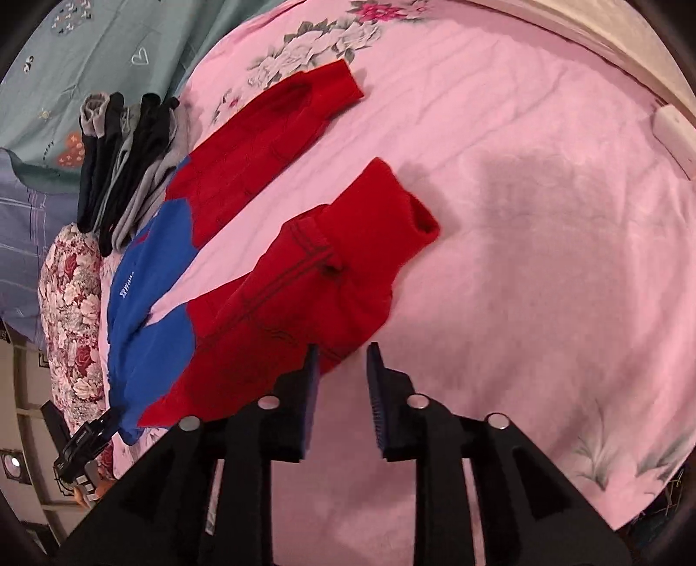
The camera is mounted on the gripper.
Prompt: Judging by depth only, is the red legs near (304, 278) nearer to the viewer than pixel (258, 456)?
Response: No

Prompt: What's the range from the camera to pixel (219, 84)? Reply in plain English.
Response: About 13 inches from the camera.

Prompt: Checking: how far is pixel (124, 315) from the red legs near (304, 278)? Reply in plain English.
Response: Around 15 inches, point to point.

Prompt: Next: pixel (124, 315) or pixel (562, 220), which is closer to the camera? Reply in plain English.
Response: Pixel (562, 220), it seems.

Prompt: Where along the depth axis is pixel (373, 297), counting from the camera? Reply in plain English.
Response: About 5 inches from the camera.

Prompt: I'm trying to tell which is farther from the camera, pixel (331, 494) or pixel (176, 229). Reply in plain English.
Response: Pixel (176, 229) is deeper.

